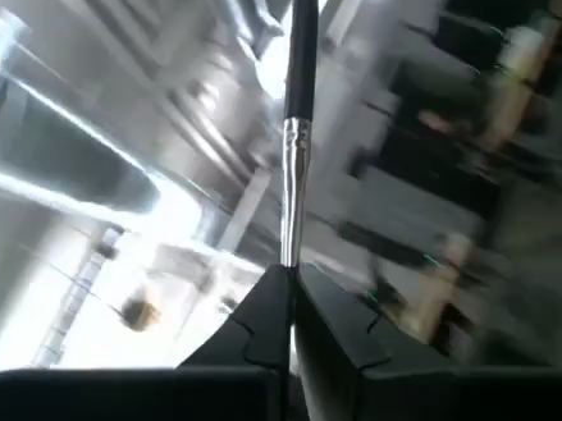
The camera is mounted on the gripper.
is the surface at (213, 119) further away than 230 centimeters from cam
Yes

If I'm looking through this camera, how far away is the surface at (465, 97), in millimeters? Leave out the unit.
3297

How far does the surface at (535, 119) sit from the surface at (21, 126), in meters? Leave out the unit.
3.399

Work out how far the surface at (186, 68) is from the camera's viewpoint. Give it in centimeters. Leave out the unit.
282.1

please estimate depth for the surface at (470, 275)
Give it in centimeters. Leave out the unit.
303.4

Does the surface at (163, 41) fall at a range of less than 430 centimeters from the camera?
Yes

